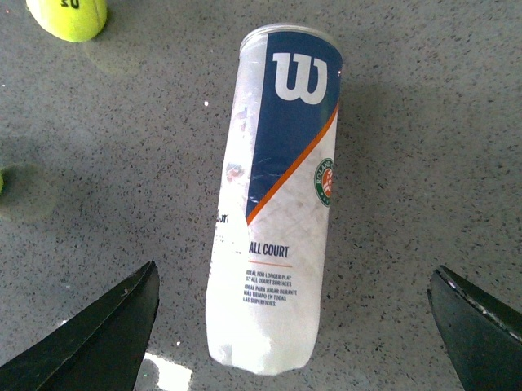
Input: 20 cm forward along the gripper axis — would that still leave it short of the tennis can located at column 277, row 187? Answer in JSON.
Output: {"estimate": false}
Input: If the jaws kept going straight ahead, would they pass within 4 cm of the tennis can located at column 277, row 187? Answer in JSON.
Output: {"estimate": true}
